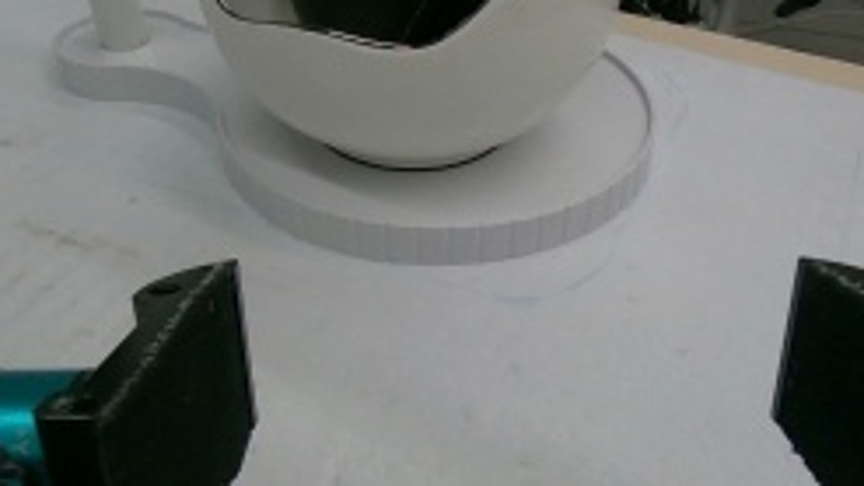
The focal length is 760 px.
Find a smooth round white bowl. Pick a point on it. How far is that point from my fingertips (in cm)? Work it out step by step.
Where the fingertips would meet: pixel (513, 393), depth ≈ 11.2 cm
Smooth round white bowl: pixel (407, 106), depth ≈ 21.6 cm
Ahead = object depth − fingertip depth = 21.6 − 11.2 = 10.4 cm
Right of the fingertips ≈ -2.2 cm
Down from the fingertips ≈ -7.5 cm
Distance = √(ahead² + right² + down²) = √(10.4² + (-2.2)² + (-7.5)²) = 13.0 cm
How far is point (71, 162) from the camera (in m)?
0.282
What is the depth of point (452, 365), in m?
0.216
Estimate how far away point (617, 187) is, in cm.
26.1
